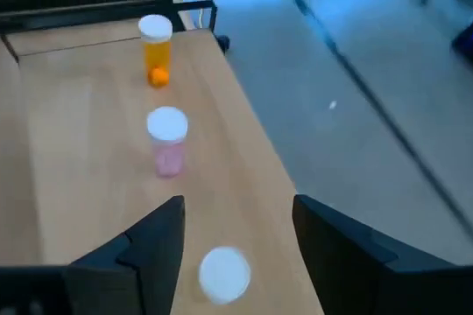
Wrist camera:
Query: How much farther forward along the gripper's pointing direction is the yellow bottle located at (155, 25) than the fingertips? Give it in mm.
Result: 149
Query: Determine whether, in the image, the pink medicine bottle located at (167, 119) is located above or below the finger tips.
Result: above
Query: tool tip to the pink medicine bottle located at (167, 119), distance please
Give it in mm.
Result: 95
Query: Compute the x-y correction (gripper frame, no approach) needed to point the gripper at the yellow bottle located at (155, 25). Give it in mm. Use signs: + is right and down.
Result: (-59, -75)
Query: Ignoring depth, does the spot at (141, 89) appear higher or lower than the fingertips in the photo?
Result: higher
